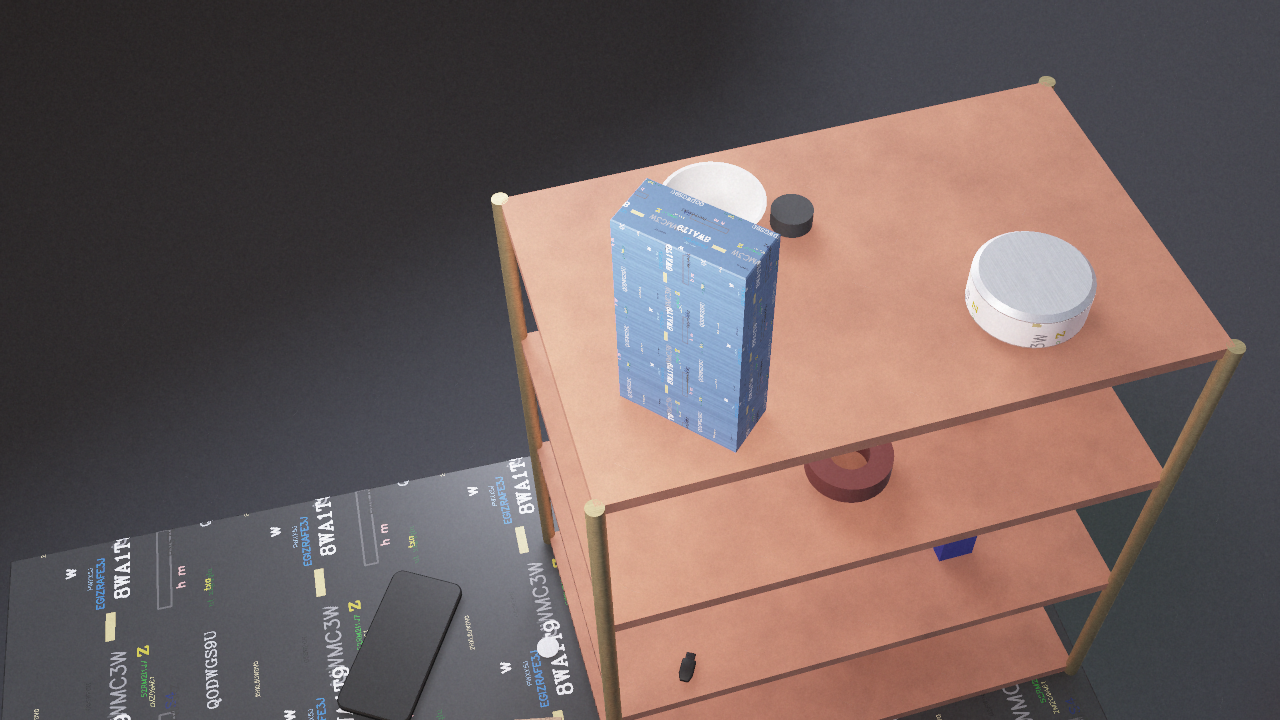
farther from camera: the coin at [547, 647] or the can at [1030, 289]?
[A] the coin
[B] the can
[A] the coin
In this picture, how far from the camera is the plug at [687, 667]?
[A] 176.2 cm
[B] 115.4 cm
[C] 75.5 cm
[B] 115.4 cm
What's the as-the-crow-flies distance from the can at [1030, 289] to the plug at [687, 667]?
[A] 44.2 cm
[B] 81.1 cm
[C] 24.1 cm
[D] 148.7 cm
[A] 44.2 cm
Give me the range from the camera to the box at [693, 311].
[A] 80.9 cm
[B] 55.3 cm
[A] 80.9 cm
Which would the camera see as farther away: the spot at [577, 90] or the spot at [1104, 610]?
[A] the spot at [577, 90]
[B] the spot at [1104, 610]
[A] the spot at [577, 90]
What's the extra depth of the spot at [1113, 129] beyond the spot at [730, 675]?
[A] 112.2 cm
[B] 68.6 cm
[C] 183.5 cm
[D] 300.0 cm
[C] 183.5 cm
